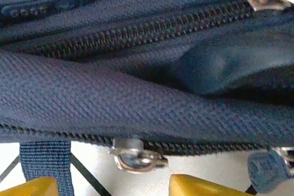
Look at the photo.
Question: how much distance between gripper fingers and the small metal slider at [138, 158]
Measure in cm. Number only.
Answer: 2.2

